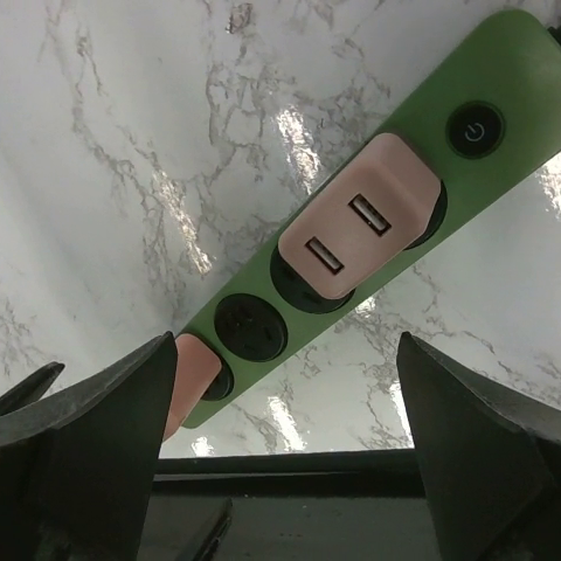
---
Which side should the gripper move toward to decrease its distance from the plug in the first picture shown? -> right
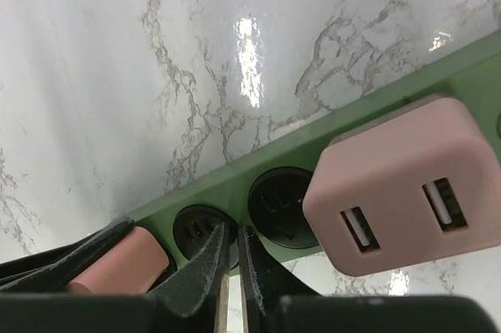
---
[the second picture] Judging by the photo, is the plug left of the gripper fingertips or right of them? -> right
